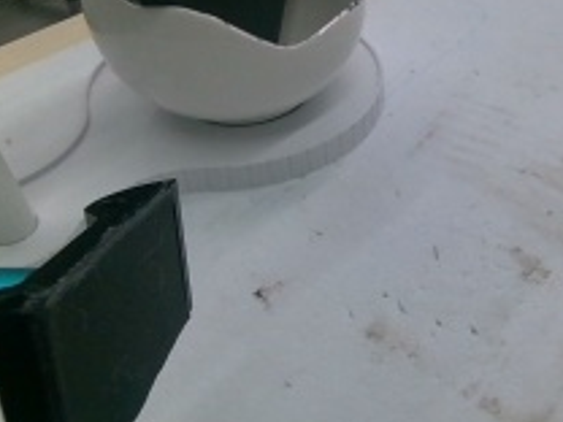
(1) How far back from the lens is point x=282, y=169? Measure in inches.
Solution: Approx. 11.7 in.
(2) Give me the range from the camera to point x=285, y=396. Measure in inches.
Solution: Approx. 8.6 in.
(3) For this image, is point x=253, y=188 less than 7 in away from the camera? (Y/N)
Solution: N.
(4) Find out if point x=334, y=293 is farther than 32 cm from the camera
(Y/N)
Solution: N.
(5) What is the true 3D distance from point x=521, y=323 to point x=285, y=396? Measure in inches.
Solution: Approx. 3.8 in.
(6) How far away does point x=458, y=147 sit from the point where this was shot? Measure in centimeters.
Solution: Approx. 31.0 cm.
